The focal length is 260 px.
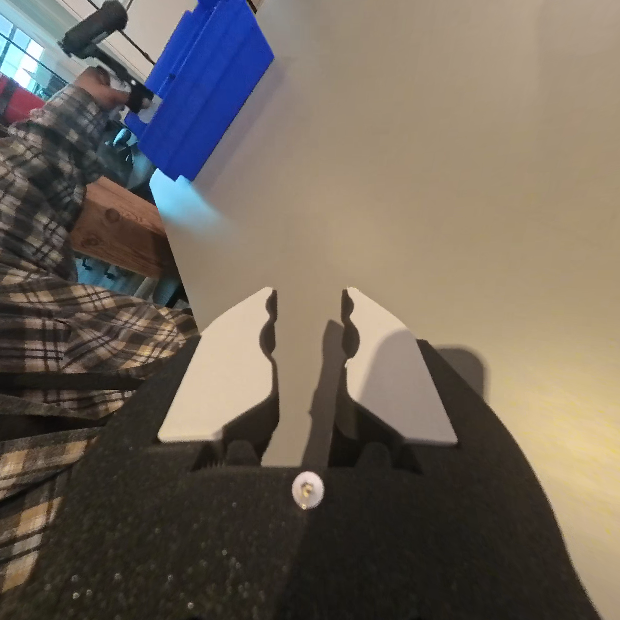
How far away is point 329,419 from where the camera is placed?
21.2 centimetres

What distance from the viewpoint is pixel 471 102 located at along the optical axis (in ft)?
0.722

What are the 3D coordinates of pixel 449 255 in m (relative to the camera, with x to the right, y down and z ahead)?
(0.105, -0.041, 0.195)

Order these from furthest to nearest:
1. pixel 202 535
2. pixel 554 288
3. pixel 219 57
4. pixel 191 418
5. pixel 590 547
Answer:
pixel 219 57
pixel 554 288
pixel 590 547
pixel 191 418
pixel 202 535

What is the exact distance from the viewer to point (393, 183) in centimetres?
24.2

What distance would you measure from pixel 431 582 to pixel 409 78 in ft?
1.212

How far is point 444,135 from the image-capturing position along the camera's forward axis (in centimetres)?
22.6

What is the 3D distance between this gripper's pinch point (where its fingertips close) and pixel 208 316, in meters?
0.250

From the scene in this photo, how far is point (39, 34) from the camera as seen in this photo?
288.8 centimetres

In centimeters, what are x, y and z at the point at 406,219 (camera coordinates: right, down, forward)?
(8.3, -7.8, 22.4)

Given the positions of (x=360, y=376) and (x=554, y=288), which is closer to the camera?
(x=360, y=376)

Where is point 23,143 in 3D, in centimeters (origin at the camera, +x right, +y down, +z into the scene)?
(-46.1, -26.7, 41.9)

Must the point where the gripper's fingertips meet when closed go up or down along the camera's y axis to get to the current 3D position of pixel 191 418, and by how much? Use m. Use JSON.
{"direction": "down", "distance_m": 0.037}

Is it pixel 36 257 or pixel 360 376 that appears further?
pixel 36 257

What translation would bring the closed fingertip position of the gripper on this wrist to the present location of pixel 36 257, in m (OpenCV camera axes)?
(-0.407, -0.069, 0.244)

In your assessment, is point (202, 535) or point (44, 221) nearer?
point (202, 535)

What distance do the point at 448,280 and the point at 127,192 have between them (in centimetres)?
95.1

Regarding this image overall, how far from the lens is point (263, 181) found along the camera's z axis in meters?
0.369

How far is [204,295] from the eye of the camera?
1.223 feet

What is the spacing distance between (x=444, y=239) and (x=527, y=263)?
0.055 metres

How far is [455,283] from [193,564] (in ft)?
0.658

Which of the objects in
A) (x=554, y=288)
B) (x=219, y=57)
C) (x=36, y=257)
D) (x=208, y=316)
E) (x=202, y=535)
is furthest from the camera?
(x=219, y=57)

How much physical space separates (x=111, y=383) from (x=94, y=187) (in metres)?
0.673

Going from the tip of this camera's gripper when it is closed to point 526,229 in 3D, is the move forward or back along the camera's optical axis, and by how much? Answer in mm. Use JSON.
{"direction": "forward", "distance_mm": 28}

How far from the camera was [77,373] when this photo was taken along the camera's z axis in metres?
0.281

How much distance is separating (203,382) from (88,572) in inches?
1.59

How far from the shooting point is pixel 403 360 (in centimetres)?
8.4
